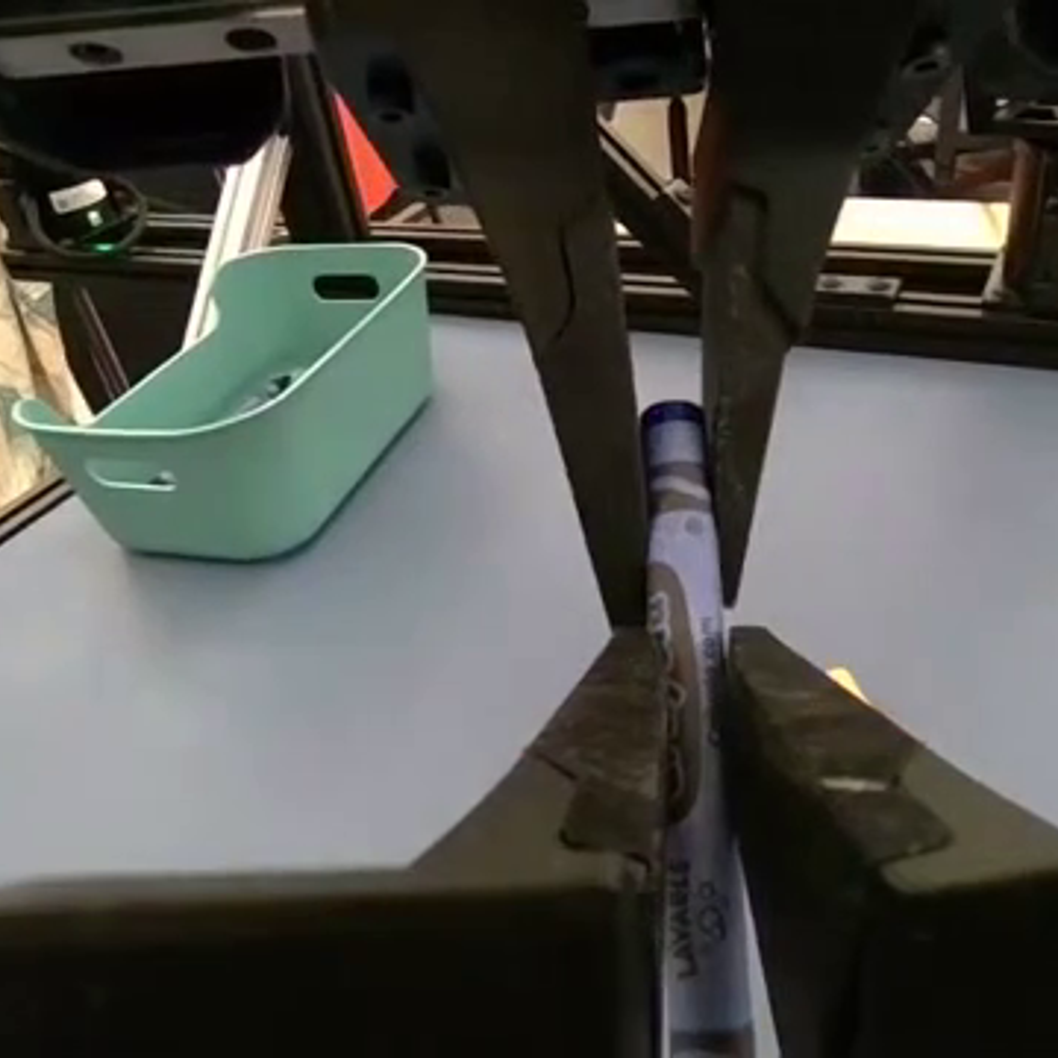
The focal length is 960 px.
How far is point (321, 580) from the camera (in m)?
0.323
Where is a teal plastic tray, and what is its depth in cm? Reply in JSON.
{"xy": [221, 459], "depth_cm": 29.9}
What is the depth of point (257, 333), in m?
0.424
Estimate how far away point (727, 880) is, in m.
0.093
